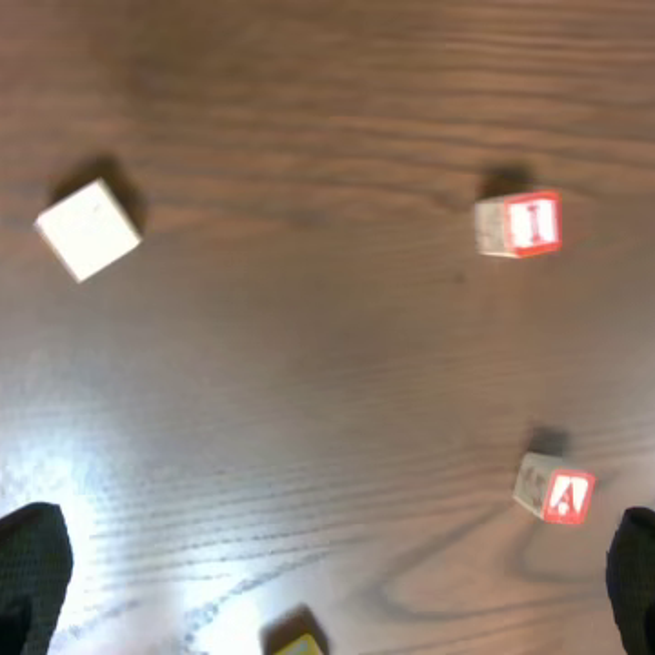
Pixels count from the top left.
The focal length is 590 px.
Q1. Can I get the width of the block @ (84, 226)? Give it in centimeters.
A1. 3.2 cm

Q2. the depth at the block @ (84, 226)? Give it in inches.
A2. 9.5 in

